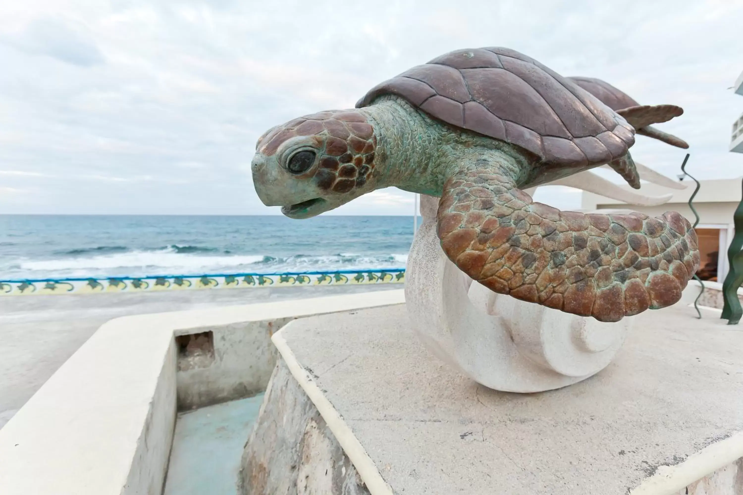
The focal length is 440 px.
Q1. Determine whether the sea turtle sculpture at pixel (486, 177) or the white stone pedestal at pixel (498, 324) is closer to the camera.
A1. the sea turtle sculpture

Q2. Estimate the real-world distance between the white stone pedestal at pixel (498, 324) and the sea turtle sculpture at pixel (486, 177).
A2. 0.64 meters

